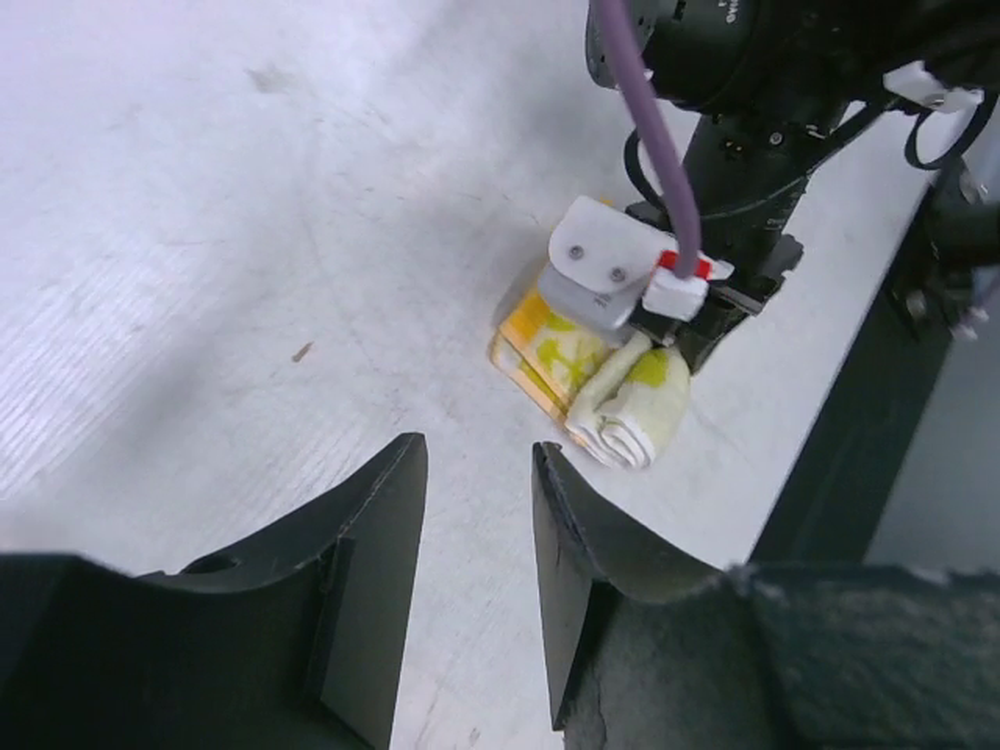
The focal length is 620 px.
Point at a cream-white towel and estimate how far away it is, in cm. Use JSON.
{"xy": [627, 413], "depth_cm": 34.5}
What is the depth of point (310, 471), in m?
0.298
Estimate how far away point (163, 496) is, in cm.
26.5
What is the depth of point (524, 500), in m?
0.360
